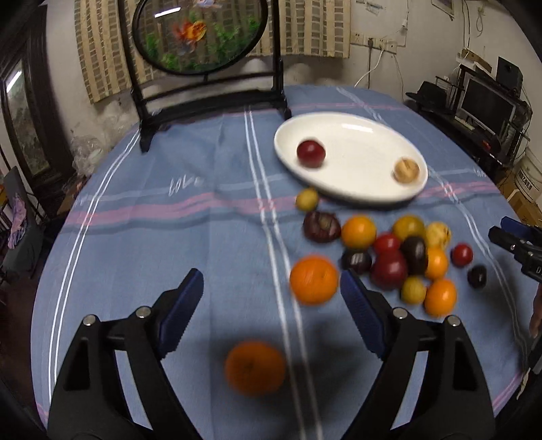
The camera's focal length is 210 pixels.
- Reading the scene left to right like a line of text, which comes first, the tan fruit near (405,170) or the red fruit near (311,154)?
1: the red fruit
2: the tan fruit
- 1
- If this picture were projected onto a translucent screen, which side would the white oval plate near (366,169) be on for someone watching from behind it: left or right?
1: right
2: left
- 2
- Viewing this image upside down (turned, not mirrored), which side of the red fruit near (311,154) is the tan fruit near (405,170) on, left or right?
1: left
2: right
- 1
